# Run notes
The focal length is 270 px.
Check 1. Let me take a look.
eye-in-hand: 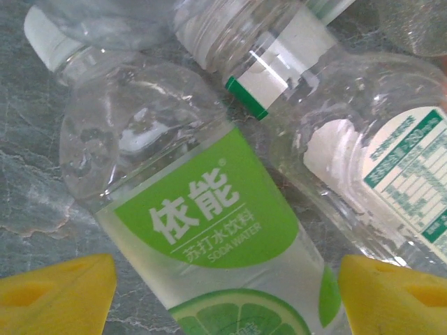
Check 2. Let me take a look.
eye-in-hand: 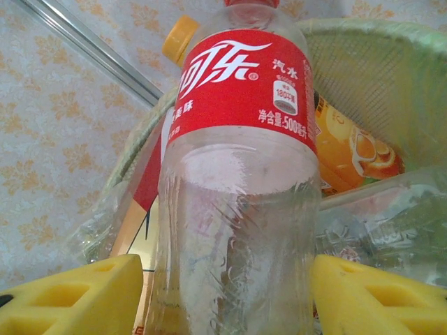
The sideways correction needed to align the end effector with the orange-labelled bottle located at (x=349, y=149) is 9 cm to the right.
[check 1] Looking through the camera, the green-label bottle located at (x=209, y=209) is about 8 cm away.
